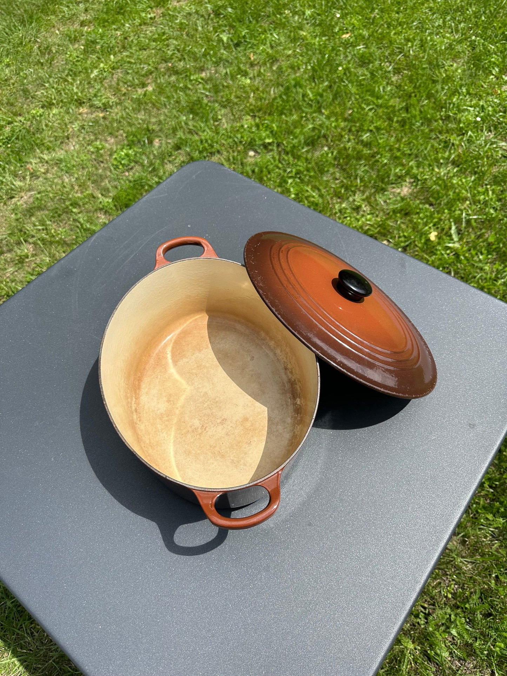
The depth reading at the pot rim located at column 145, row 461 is 0.62 m.
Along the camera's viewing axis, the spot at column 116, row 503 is 0.72 m out.
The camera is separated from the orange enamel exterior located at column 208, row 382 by 0.81 m.
